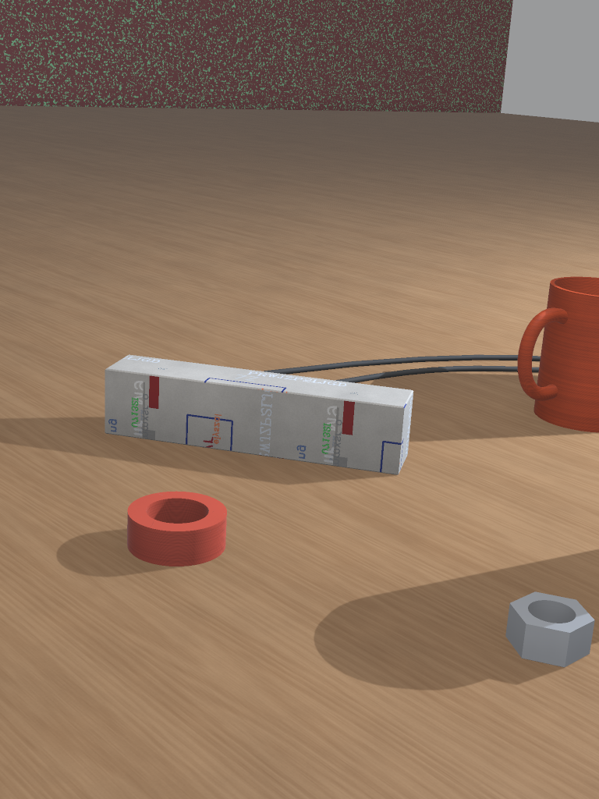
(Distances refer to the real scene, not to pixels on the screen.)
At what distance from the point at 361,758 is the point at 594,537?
251 millimetres

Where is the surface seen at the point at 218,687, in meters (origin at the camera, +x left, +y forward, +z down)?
(0.033, 0.435, 0.116)

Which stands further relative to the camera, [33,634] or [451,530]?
[451,530]

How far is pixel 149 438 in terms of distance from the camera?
2.311ft

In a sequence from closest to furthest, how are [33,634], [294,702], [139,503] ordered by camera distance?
[294,702]
[33,634]
[139,503]

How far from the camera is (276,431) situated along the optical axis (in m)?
0.681

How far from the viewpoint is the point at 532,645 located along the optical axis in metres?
0.467

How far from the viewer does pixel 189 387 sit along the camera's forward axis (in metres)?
0.687

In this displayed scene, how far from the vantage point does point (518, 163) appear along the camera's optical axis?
291.3 cm

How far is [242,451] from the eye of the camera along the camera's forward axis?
2.266ft

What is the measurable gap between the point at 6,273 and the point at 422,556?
2.488 ft

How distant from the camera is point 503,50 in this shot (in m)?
5.935

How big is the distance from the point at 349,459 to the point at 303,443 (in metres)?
0.031

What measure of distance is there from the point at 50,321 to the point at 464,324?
399 millimetres

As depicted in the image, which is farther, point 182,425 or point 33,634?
point 182,425

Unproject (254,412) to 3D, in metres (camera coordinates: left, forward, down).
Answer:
(0.028, 0.681, 0.008)

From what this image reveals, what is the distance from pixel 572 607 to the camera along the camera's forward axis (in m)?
0.482

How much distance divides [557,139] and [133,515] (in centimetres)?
378.6

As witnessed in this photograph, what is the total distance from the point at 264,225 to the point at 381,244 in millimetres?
204

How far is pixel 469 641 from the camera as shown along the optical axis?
1.580ft

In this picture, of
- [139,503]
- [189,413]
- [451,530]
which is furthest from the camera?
[189,413]

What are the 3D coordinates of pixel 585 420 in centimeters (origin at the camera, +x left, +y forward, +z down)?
(-20.4, 77.0, 1.5)

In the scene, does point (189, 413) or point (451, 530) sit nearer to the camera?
point (451, 530)
